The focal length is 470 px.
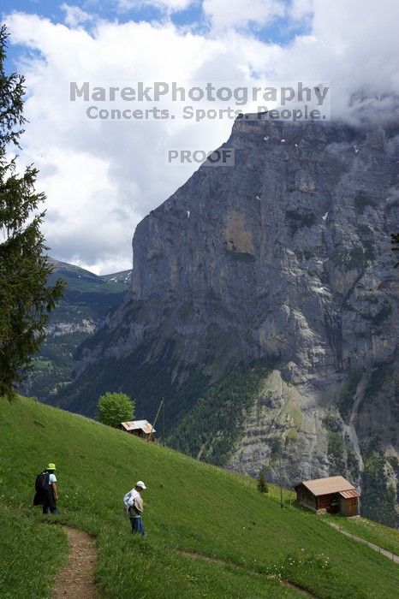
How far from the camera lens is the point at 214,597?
12.7m

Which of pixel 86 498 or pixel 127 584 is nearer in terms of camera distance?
pixel 127 584

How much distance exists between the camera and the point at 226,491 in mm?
45500

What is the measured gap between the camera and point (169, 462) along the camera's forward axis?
151ft

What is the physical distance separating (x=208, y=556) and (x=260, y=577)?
10.5 ft

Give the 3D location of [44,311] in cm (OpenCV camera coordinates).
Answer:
(-607, 49, 1844)

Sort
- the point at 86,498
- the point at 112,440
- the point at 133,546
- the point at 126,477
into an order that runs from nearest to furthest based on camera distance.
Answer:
1. the point at 133,546
2. the point at 86,498
3. the point at 126,477
4. the point at 112,440

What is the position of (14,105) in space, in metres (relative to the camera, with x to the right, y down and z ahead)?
(-6.35, -6.65, 16.09)

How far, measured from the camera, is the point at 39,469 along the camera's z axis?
27859 mm

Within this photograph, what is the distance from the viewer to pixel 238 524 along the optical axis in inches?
1380

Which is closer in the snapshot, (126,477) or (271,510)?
(126,477)

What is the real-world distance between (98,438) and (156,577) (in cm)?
3141

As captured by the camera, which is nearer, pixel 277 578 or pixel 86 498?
pixel 277 578

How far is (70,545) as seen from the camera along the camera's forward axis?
15.0 metres

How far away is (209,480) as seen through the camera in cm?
4625

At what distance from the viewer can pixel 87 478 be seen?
30.5 m

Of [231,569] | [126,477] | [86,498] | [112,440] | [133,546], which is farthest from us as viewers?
[112,440]

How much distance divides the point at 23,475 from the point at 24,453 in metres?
4.22

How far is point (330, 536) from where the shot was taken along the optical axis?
48188mm

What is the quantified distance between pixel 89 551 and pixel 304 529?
3707 cm

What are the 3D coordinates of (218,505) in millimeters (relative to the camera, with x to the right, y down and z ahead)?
(1610, 17213, 39250)

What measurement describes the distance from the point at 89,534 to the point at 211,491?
27.8 meters

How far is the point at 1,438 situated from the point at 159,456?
1941cm
